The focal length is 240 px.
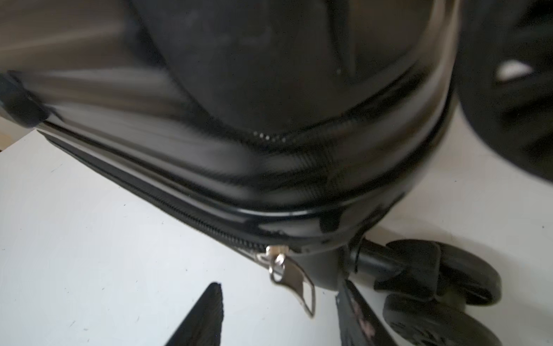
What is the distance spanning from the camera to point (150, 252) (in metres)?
0.232

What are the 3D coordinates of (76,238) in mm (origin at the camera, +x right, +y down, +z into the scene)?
(-226, 68, 267)

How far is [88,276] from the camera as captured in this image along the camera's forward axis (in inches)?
9.15

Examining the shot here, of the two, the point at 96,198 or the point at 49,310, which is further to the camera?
the point at 96,198

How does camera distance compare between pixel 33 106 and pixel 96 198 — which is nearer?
pixel 33 106

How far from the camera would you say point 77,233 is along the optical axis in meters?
0.271

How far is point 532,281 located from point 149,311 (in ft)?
0.880

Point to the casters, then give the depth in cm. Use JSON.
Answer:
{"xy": [445, 283], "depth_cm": 13.0}

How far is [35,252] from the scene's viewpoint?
10.61 inches

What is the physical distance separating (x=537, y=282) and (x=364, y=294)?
0.101m

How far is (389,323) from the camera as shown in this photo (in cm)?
13.9

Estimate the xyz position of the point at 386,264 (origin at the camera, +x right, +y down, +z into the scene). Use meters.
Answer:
(0.061, 0.046, 0.134)

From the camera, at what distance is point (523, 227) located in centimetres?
16.9

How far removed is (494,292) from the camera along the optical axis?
12.8 centimetres

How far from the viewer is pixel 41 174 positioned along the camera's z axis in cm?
36.7

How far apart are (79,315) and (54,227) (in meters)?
0.135

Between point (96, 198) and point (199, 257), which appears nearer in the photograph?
point (199, 257)
